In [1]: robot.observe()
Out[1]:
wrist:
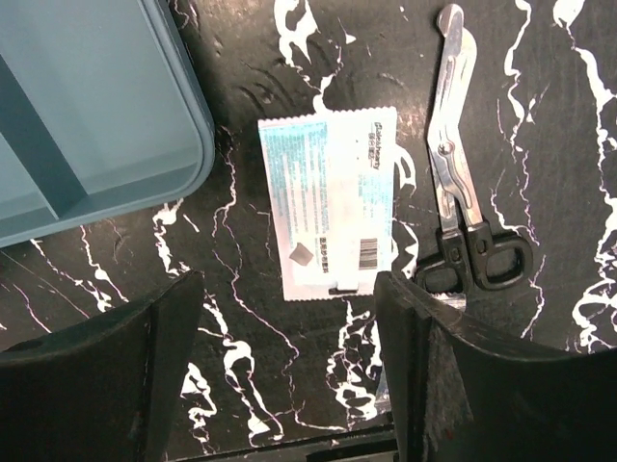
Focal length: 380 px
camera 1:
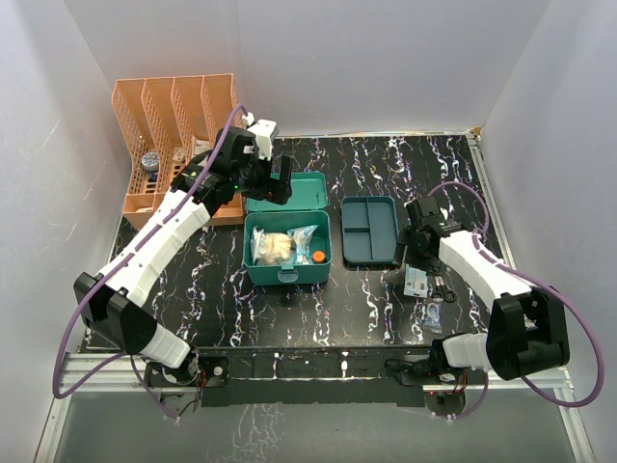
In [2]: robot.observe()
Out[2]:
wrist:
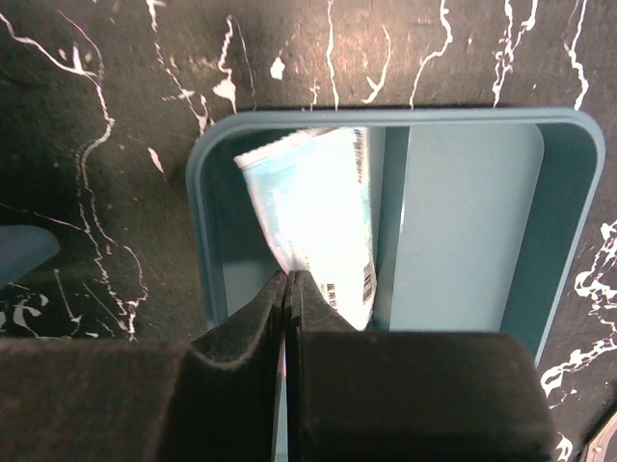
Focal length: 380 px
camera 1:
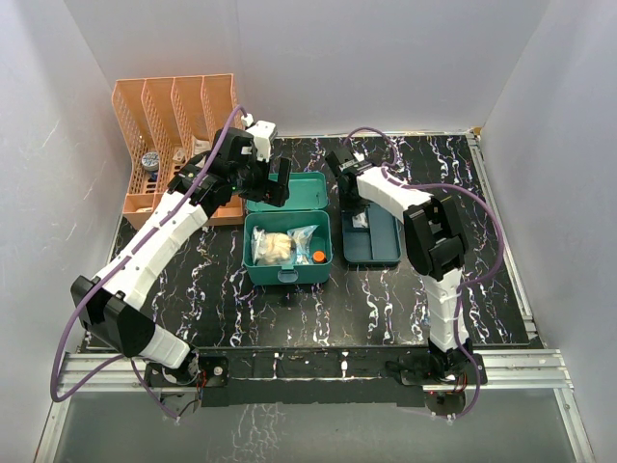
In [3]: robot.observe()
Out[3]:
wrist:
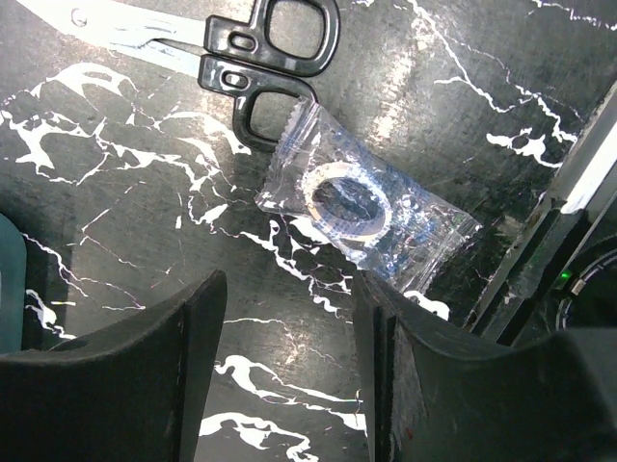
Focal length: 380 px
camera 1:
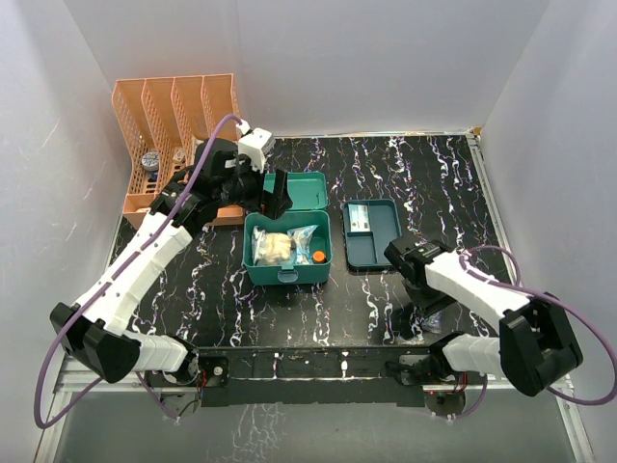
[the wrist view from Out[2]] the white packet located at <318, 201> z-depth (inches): 5
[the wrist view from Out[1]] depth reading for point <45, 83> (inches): 6
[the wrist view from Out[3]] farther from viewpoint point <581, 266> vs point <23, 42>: point <581, 266>
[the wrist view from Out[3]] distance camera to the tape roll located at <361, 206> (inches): 6
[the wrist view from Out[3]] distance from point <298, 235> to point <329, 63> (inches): 3
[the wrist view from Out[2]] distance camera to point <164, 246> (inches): 7
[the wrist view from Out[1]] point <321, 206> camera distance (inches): 7
